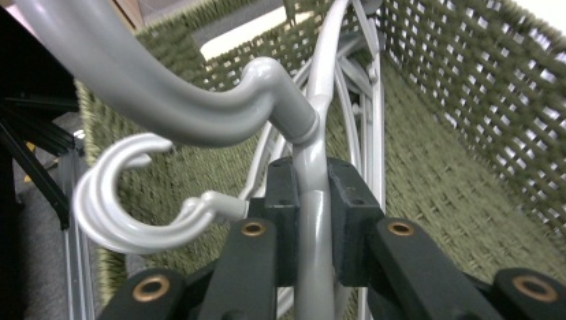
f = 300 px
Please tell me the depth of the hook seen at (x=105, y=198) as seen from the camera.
Roughly 0.146 metres.
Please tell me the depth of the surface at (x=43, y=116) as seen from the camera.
Roughly 1.160 metres.
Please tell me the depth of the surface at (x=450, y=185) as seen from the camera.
Roughly 0.234 metres.
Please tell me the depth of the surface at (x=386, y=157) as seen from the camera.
Roughly 0.255 metres.
